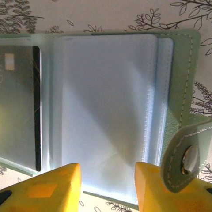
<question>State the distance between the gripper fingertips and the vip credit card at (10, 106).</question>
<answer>8.4 centimetres</answer>
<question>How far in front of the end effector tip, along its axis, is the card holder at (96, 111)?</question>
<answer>2.0 centimetres</answer>
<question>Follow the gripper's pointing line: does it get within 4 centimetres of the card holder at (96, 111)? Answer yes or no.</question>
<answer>yes</answer>
